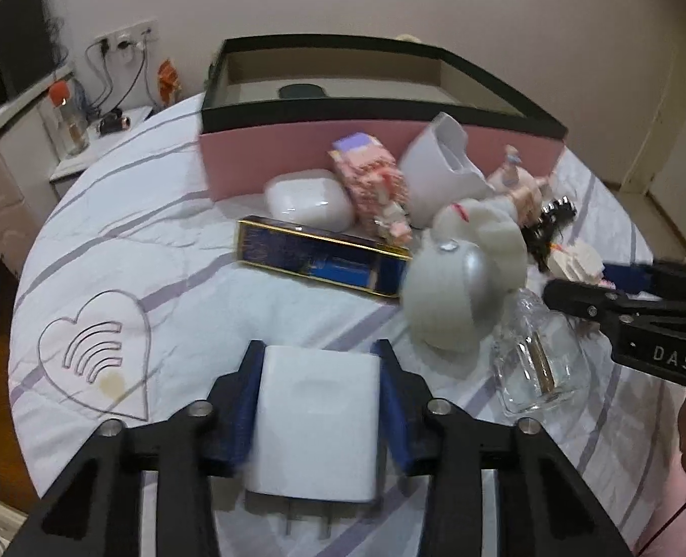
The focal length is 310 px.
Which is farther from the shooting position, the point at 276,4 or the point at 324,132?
the point at 276,4

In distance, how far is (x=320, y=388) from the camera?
98 mm

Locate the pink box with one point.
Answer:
(282, 149)

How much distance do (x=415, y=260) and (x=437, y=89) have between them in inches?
13.35

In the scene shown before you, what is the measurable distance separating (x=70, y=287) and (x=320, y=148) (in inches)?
6.35

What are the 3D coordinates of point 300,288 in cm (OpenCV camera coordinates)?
(-1.9, 0.5, 13.9)

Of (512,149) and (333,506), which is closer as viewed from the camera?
(333,506)

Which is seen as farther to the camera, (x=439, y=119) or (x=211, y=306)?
(x=439, y=119)

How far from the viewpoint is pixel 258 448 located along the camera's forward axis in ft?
0.276

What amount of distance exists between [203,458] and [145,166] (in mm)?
211

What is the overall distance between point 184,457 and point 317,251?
0.332 ft

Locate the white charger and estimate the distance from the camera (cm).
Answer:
(319,422), 9.1 cm

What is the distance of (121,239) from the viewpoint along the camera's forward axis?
142mm

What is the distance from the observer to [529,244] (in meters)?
0.176

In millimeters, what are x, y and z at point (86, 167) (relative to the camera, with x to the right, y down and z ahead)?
(-745, -324, 634)

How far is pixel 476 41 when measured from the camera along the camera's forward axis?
0.942 meters

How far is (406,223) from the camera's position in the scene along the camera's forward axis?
14.3cm

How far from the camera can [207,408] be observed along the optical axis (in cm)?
7.3

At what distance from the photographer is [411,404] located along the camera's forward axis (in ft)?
0.277
